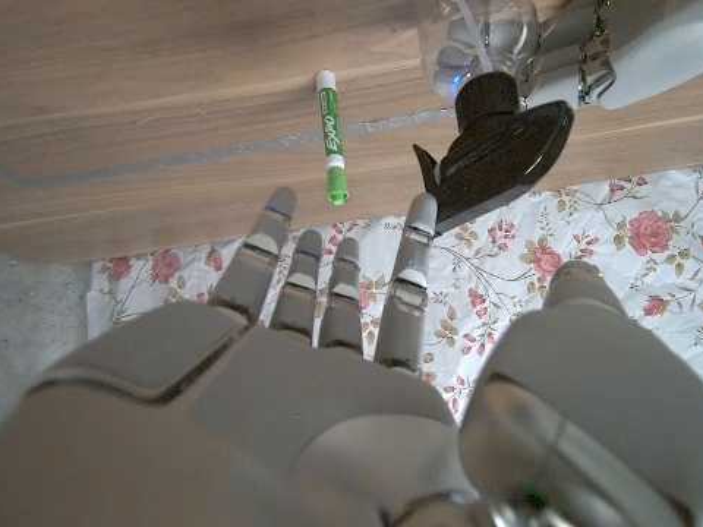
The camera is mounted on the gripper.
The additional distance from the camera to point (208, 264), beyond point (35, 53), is 393 millimeters.
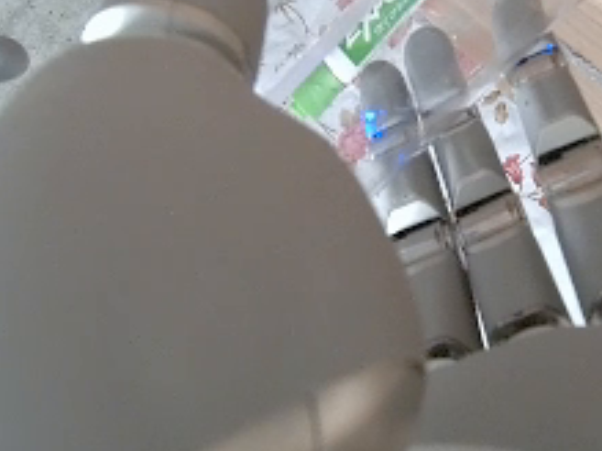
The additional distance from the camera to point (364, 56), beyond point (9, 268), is 69 millimeters.
